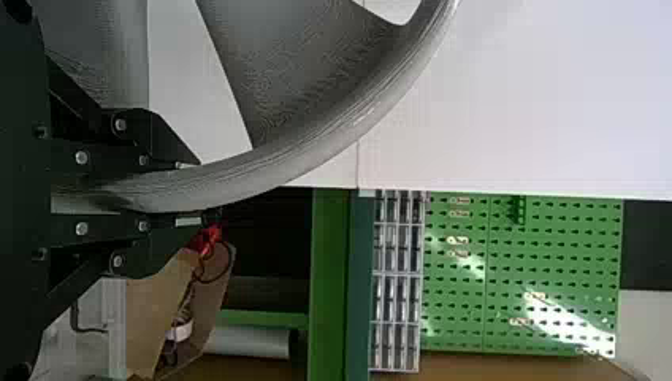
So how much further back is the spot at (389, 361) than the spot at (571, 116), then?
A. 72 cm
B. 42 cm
A. 72 cm
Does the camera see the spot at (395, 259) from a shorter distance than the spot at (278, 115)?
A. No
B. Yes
A. No
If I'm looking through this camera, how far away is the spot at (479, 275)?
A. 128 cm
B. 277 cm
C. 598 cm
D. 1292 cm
A. 128 cm
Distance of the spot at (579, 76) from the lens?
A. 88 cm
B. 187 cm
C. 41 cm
C. 41 cm
